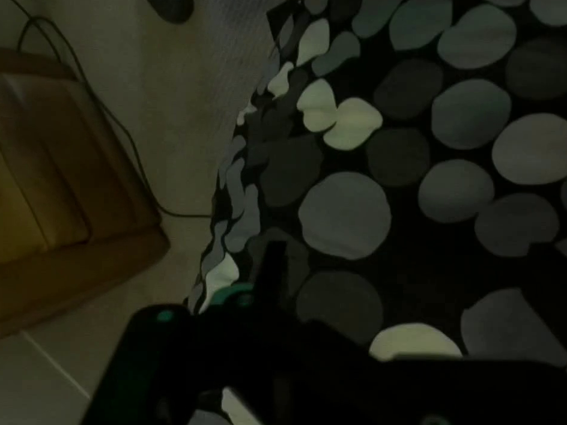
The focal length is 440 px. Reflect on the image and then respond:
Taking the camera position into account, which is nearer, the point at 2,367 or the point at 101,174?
the point at 101,174

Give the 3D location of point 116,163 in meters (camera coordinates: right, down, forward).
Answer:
(-0.571, -0.169, 1.583)

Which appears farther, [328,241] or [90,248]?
[90,248]

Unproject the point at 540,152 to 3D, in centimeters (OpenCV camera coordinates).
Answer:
(18.1, -4.2, 29.6)

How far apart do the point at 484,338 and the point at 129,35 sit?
4.993 ft

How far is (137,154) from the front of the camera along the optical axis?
1604 mm

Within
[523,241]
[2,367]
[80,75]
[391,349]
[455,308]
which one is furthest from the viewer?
[2,367]

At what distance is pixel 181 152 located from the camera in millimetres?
1505

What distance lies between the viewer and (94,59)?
5.300ft

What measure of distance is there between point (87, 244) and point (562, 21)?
1417mm

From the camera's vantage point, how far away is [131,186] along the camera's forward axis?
1579 mm

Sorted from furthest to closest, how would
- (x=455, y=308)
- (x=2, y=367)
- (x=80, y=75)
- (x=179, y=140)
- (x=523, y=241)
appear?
(x=2, y=367)
(x=80, y=75)
(x=179, y=140)
(x=455, y=308)
(x=523, y=241)

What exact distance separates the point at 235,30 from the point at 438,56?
1.11m

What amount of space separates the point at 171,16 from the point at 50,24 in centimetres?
58.5

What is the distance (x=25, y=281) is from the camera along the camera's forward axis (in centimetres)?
128.9

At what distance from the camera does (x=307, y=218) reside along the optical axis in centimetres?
40.4

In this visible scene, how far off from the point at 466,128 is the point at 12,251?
1458 mm

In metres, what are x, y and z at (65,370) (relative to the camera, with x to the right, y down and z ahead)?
(-0.962, 0.703, 2.053)

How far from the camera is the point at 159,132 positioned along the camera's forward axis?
1535 mm

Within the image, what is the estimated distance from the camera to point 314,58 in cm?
43.4

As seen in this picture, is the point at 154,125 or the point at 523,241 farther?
the point at 154,125

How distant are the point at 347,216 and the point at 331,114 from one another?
9.4cm

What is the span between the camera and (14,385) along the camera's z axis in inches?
76.61
